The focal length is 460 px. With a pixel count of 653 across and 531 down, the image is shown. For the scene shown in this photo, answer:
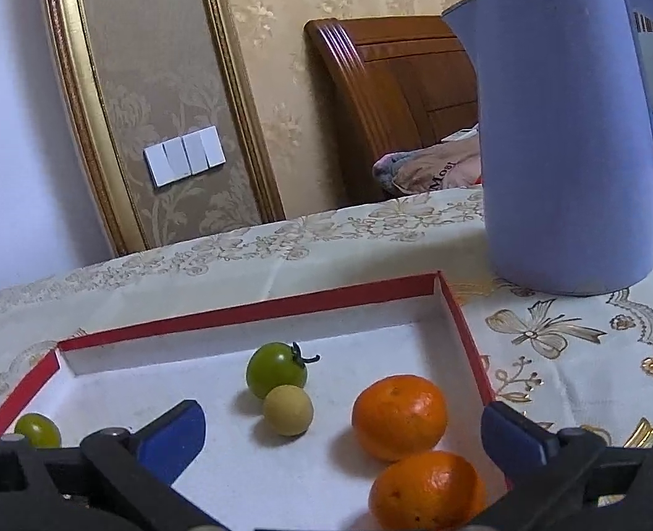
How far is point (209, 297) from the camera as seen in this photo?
44.9 cm

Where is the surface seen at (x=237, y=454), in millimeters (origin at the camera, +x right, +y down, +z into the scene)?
(-50, 103, 235)

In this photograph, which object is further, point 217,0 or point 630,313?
point 217,0

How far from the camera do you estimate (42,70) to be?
0.828m

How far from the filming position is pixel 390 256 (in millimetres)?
438

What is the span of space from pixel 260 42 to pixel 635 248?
105.3cm

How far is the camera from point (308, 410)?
0.234 meters

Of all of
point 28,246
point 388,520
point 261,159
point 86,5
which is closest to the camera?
point 388,520

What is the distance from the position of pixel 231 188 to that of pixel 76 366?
2.519 ft

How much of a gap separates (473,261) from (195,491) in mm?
291

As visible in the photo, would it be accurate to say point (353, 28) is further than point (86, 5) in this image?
Yes

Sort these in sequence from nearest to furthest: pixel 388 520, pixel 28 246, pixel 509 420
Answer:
pixel 509 420, pixel 388 520, pixel 28 246

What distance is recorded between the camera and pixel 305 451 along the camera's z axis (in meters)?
0.227

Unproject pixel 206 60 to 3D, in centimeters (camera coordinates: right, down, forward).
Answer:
(-28.1, -47.7, 97.0)

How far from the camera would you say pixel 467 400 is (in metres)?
0.228

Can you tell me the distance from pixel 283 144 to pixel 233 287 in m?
0.786

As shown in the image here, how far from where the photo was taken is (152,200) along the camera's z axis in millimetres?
960

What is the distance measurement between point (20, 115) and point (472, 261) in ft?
3.220

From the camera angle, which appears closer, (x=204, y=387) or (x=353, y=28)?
(x=204, y=387)

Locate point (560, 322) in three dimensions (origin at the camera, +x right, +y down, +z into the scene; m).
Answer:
(0.154, 0.036, 0.274)

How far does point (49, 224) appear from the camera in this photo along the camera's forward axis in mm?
911

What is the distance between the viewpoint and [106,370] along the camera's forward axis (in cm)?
34.8

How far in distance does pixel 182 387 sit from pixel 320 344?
103 mm
